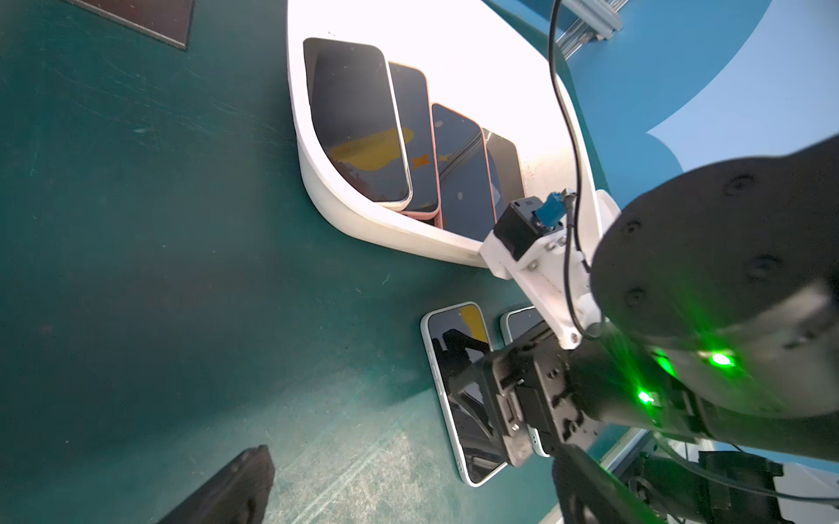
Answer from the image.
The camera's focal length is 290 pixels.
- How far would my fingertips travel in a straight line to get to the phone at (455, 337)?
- Around 188 millimetres, I'd say.
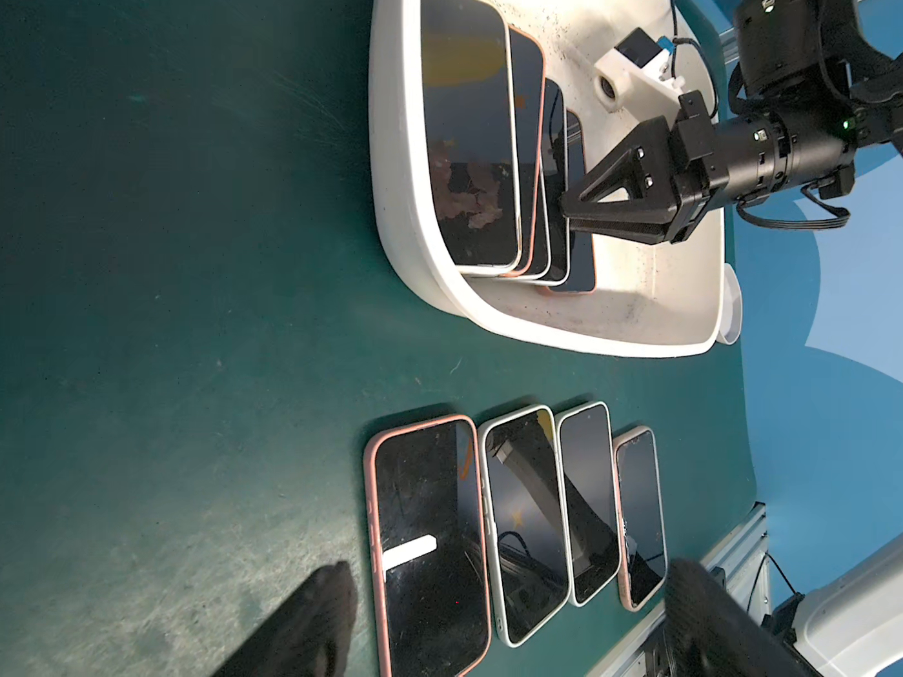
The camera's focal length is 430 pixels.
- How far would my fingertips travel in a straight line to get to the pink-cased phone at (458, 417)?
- Around 181 millimetres, I'd say.
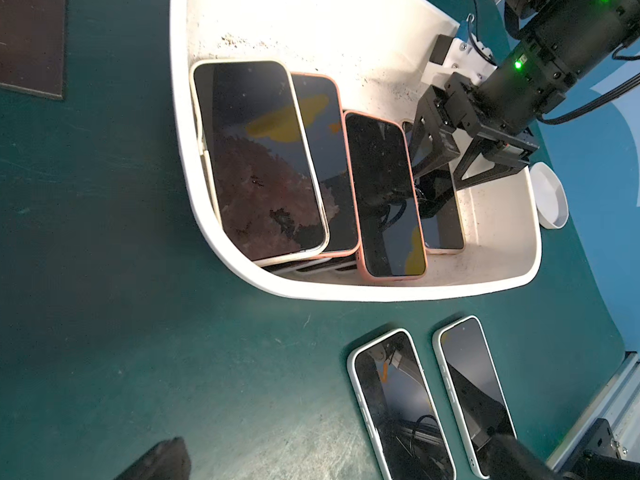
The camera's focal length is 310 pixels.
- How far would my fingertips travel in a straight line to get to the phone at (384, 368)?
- Around 195 millimetres, I'd say.
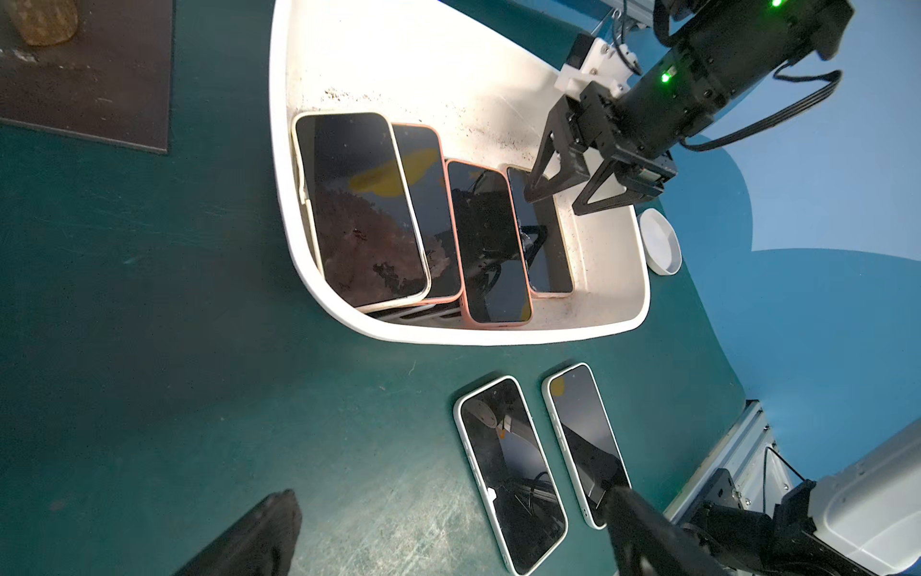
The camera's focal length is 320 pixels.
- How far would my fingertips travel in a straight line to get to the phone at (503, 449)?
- Around 204 millimetres, I'd say.
